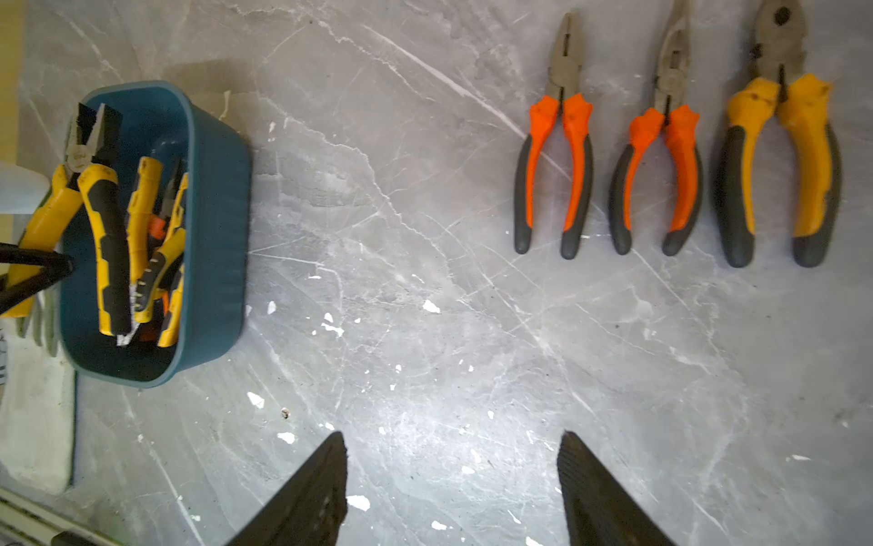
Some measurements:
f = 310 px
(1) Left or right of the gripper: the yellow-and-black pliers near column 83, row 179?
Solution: left
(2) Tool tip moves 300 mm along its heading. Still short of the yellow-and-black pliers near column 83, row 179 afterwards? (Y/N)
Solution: N
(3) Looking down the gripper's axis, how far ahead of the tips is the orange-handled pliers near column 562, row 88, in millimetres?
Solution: 199 mm
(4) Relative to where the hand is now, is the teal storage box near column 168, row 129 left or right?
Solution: left
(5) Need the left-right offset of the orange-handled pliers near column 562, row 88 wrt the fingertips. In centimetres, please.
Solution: right 8.4 cm
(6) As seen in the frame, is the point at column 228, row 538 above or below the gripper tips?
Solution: below
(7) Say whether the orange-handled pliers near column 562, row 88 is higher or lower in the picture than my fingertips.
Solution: higher
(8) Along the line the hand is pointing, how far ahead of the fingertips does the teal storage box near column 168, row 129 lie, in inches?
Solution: 11.3 in
